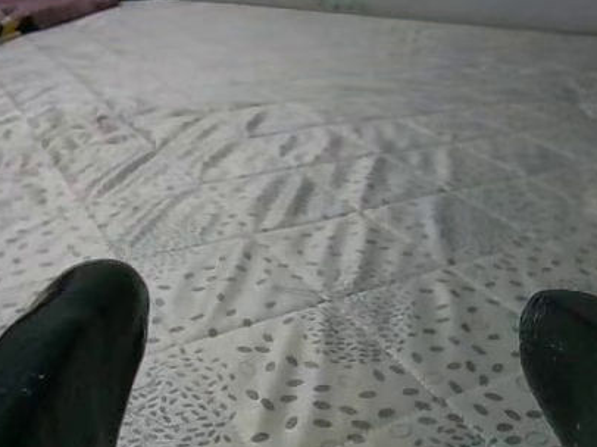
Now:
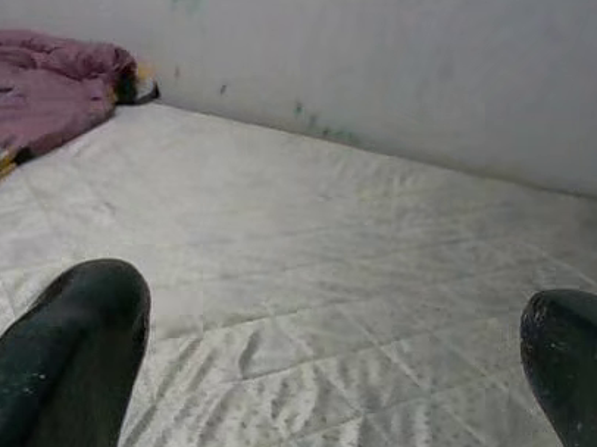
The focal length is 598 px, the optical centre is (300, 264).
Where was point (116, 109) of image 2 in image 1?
[121, 2]
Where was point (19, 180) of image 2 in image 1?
[24, 42]
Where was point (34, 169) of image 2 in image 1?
[39, 36]
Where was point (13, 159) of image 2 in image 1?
[17, 27]
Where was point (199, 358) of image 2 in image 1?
[205, 127]
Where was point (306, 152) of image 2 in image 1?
[316, 19]
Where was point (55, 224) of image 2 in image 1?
[58, 60]
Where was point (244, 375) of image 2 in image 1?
[253, 135]
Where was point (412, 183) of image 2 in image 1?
[429, 34]
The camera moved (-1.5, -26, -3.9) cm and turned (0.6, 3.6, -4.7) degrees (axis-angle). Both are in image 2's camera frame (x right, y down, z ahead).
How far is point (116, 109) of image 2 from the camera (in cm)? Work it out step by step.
Match in image 1: (121, 2)
Lens distortion: small
With the camera's turn undone = (121, 2) rotated by (-0.6, -3.6, 4.7) degrees = (103, -11)
Disparity in y = -11 - 109 = -120 px
Pixels from centre = -11 - 264 = -275 px
Depth = (focal length · move down - pixels from centre · move ahead) / disparity = (598 · (-26) - (-275) · (-3.9)) / (-120) = (-15548 - 1072.5) / (-120) = -16620.5 / (-120) = 138.5 cm
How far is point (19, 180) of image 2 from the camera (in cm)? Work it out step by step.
Match in image 1: (24, 42)
Lens distortion: small
With the camera's turn undone = (24, 42) rotated by (-0.6, -3.6, 4.7) degrees = (-2, 18)
Disparity in y = 18 - 180 = -162 px
Pixels from centre = 18 - 264 = -246 px
Depth = (focal length · move down - pixels from centre · move ahead) / disparity = (598 · (-26) - (-246) · (-3.9)) / (-162) = (-15548 - 959.4) / (-162) = -16507.4 / (-162) = 101.9 cm
